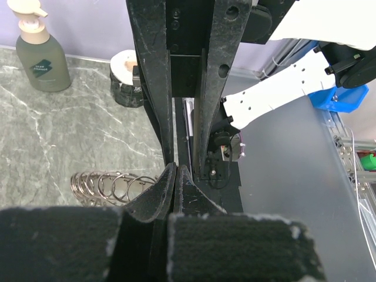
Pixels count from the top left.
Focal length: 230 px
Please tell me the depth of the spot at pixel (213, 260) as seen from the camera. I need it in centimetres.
3.0cm

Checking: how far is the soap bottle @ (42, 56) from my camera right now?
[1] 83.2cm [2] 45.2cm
[2] 45.2cm

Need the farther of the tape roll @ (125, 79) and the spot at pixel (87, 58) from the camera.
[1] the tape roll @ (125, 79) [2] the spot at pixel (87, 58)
[2] the spot at pixel (87, 58)

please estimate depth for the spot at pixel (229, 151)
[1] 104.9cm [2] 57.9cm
[2] 57.9cm

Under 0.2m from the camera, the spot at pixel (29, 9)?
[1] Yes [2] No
[2] No

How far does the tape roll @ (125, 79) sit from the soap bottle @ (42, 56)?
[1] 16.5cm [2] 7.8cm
[1] 16.5cm

